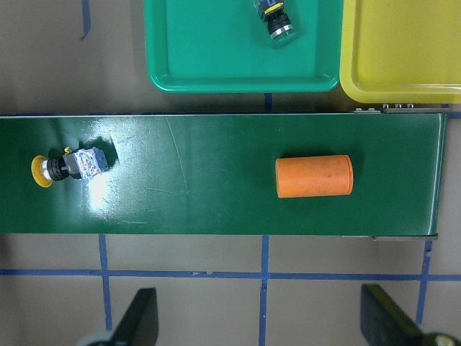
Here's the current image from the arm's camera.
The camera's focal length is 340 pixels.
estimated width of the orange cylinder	4.5 cm
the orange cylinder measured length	8.5 cm
